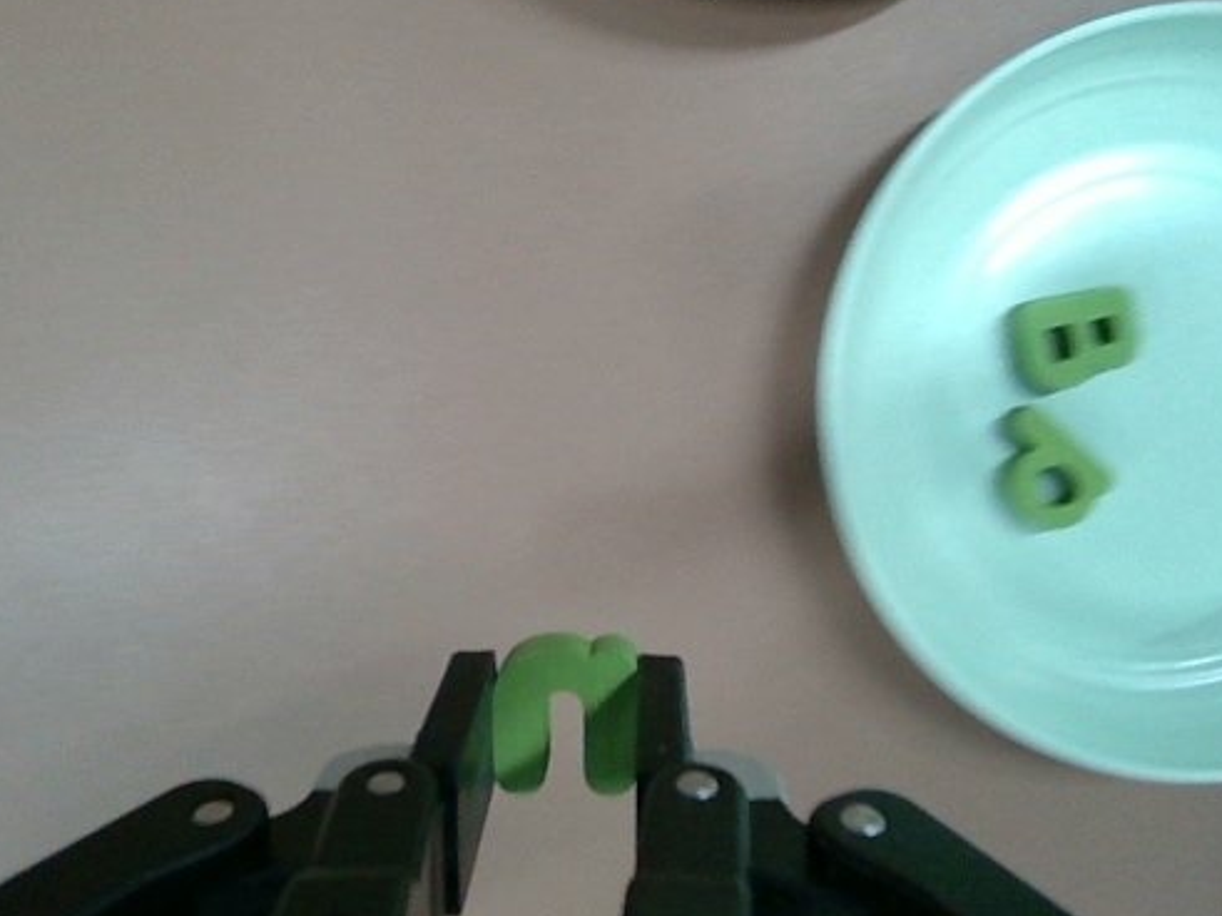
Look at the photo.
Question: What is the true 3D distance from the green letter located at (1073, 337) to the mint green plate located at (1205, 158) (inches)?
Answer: approximately 2.4 in

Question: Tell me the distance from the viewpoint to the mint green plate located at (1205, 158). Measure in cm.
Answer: approximately 25.9 cm

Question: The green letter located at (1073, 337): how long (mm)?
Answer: approximately 33 mm

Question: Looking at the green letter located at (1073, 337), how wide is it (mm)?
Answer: approximately 23 mm

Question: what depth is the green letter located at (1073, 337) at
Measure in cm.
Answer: approximately 25.8 cm

